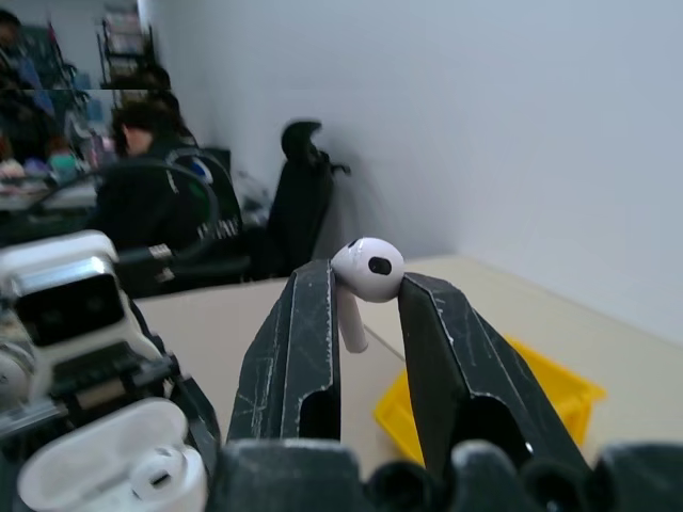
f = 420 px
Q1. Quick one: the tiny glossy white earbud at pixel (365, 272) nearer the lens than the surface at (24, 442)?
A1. yes

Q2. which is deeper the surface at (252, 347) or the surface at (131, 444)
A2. the surface at (131, 444)

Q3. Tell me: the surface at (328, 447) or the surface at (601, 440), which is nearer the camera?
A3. the surface at (328, 447)

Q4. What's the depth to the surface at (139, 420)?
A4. 171 mm

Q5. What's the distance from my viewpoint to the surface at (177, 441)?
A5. 172 mm

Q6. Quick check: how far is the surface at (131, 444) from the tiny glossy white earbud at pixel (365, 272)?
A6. 133 mm

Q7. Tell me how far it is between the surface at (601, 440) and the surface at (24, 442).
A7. 455 mm

